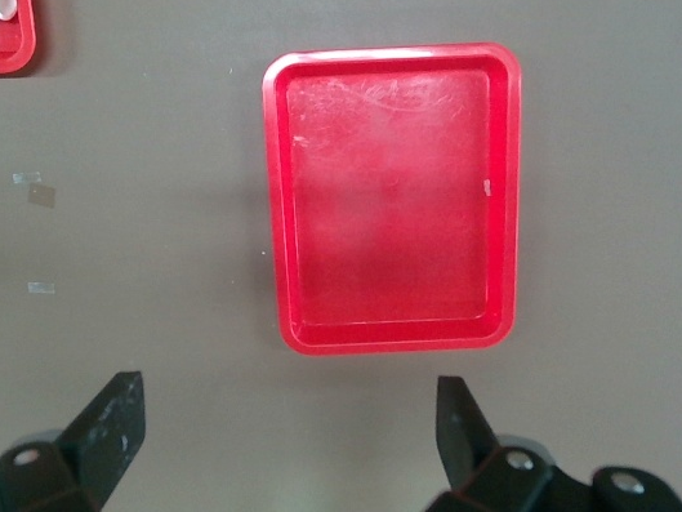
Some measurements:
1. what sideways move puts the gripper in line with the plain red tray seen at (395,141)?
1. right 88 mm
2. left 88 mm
1
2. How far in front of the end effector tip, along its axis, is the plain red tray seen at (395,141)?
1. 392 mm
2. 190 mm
1
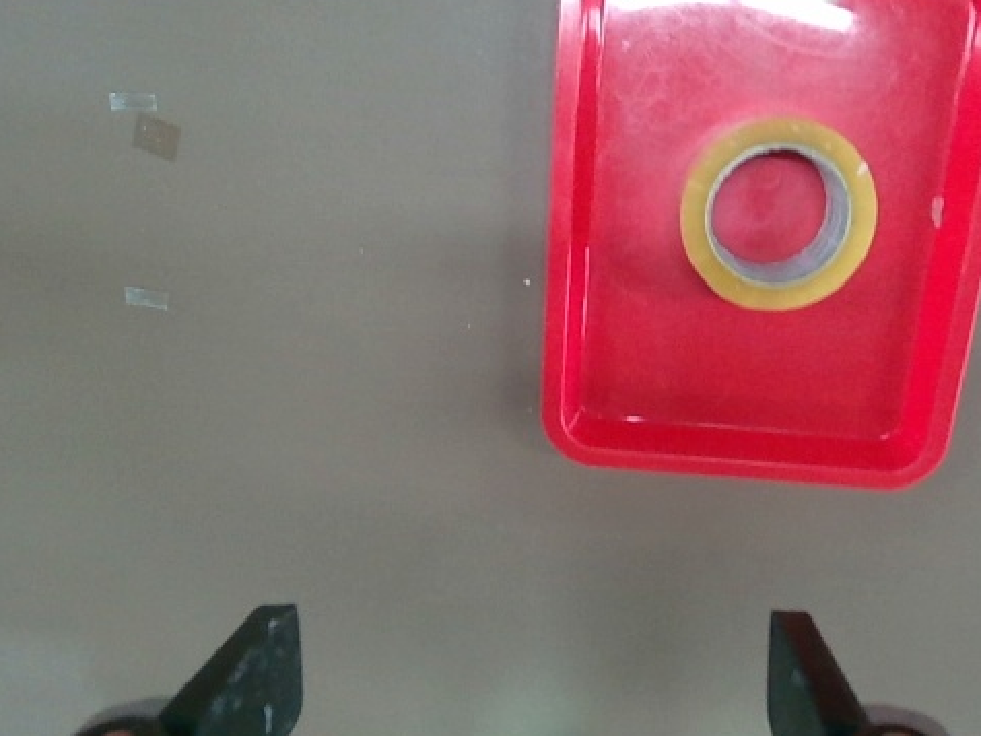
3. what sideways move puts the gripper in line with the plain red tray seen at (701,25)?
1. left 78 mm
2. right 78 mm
2
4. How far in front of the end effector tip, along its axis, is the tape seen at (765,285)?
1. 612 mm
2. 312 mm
2
